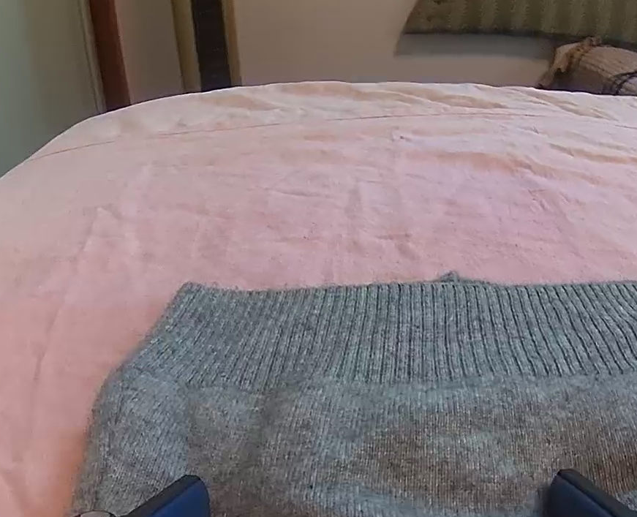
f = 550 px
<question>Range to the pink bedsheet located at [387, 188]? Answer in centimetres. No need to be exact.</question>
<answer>about 33 cm</answer>
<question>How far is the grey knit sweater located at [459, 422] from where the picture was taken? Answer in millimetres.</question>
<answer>about 145 mm</answer>
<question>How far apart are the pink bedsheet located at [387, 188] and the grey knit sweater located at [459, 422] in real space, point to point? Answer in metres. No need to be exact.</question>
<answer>about 0.20 m</answer>
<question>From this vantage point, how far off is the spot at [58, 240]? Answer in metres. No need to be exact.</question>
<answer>about 0.31 m</answer>
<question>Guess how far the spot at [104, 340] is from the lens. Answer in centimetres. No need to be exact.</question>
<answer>about 22 cm</answer>
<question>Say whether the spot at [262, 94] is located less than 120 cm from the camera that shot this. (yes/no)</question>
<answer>yes</answer>
